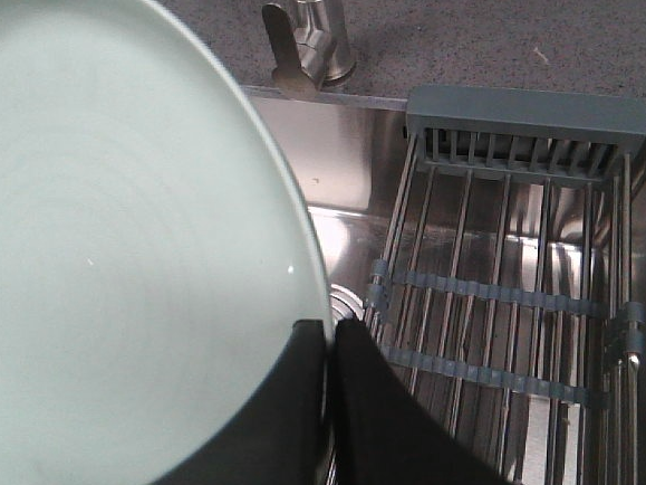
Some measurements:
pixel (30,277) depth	0.181 m
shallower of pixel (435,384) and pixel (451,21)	pixel (435,384)
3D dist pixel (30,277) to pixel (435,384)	0.348 m
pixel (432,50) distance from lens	0.519 m
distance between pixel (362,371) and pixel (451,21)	0.511 m
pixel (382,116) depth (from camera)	0.522 m
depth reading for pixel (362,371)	0.095 m
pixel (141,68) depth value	0.153 m
